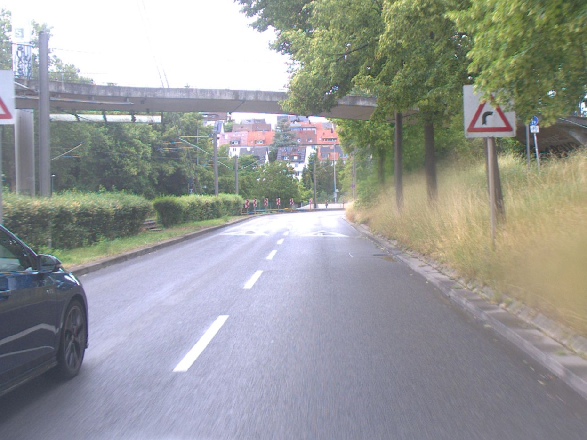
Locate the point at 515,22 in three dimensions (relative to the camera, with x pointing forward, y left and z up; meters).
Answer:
(9.46, -2.83, 2.40)

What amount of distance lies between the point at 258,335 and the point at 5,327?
11.3 ft

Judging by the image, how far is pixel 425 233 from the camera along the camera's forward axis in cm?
1652

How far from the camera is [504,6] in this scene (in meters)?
9.46

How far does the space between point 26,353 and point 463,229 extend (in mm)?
9902

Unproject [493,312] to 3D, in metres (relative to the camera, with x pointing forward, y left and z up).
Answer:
(9.11, -2.42, -1.07)

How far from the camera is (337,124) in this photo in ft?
138

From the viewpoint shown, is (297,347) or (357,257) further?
(357,257)

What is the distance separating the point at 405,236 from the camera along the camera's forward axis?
2095cm

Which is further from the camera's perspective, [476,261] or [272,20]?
[272,20]

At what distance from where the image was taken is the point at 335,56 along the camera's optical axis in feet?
59.0

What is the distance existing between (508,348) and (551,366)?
66 cm

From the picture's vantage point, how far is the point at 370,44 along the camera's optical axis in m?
17.1

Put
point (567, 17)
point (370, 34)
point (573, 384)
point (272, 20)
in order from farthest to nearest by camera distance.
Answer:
1. point (272, 20)
2. point (370, 34)
3. point (567, 17)
4. point (573, 384)

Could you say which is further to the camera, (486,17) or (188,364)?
(486,17)

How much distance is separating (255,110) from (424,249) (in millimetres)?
19926

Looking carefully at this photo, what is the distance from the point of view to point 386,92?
19742mm

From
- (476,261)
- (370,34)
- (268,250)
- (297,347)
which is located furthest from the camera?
(268,250)

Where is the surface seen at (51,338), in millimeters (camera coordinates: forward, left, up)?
(5753, 1773, -829)

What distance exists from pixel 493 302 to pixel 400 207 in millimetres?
16474

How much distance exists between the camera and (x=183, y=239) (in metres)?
25.1

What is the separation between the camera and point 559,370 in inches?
246

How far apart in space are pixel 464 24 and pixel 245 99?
20.6 meters
